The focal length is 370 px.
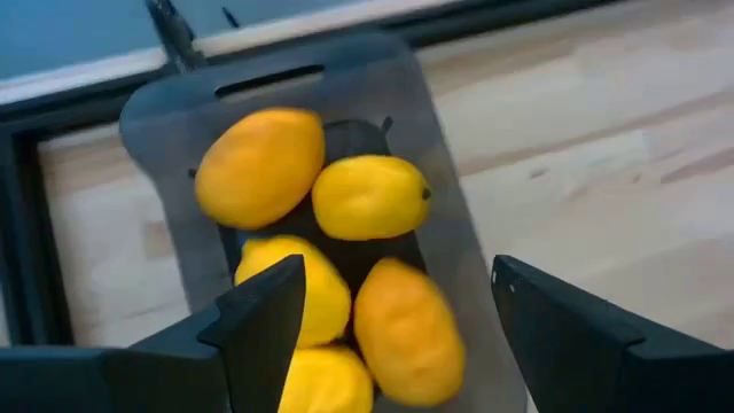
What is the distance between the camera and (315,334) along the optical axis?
0.191 m

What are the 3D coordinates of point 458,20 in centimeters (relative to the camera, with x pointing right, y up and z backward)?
(6.2, 13.2, -25.7)

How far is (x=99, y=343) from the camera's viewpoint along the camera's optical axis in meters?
0.226

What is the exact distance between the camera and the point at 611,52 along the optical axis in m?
0.274

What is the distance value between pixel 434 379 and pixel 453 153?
14.6 cm

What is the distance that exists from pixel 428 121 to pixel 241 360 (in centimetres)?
22.1

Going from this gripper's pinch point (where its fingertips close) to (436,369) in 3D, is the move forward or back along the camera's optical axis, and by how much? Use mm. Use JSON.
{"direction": "forward", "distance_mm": 69}

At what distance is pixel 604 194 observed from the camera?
10.23 inches

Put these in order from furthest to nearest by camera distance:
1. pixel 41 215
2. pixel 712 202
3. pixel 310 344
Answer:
pixel 712 202 > pixel 41 215 > pixel 310 344

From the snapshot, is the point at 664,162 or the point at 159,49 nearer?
the point at 159,49

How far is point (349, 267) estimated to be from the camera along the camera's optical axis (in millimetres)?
231

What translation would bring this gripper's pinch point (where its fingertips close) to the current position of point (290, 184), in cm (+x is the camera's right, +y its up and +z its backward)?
(-5.2, 3.2, -8.8)

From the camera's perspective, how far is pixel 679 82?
10.80 inches

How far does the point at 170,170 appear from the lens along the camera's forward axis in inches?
9.07

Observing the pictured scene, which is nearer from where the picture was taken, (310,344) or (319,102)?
(310,344)

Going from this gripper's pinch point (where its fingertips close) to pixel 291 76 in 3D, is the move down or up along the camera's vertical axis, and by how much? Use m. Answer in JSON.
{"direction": "up", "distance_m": 0.088}

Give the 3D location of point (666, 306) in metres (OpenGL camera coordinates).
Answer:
(0.205, -0.067, -0.252)

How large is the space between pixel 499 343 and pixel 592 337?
19.3cm

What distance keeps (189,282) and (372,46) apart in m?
0.178

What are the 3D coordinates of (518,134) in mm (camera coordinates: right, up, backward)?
(106, 53, -261)

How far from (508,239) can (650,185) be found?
114 millimetres

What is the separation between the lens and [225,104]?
19.9cm

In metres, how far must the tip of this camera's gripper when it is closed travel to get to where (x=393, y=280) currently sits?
0.087

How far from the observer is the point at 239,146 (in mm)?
192

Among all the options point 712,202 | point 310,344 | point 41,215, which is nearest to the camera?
point 310,344

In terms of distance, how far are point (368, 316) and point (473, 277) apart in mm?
89

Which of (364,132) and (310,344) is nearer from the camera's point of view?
(310,344)
